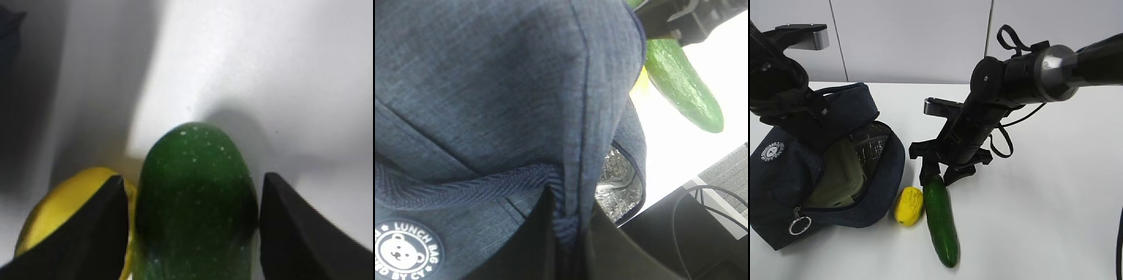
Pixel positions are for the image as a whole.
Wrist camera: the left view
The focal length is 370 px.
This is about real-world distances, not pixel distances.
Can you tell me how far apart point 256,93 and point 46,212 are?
89 mm

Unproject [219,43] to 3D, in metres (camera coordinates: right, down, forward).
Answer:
(0.012, -0.036, 0.136)

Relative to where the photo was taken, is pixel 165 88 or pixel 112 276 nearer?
pixel 112 276

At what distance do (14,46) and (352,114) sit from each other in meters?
0.139

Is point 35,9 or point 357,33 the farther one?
point 35,9

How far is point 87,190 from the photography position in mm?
143

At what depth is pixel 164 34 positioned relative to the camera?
0.143 metres

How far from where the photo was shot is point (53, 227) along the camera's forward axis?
5.41 inches

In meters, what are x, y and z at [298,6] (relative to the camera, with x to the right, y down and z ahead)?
(0.037, -0.044, 0.122)

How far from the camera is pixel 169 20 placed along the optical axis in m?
0.140

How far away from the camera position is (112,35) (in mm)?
152

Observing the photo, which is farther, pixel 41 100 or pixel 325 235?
pixel 41 100

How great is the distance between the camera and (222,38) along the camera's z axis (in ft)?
0.443

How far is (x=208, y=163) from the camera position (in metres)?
0.115

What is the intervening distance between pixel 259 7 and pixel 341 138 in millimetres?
53

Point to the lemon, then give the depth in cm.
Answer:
(63, 212), 13.9 cm

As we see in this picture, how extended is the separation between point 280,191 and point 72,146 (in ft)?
0.349

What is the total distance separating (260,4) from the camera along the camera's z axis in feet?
0.415
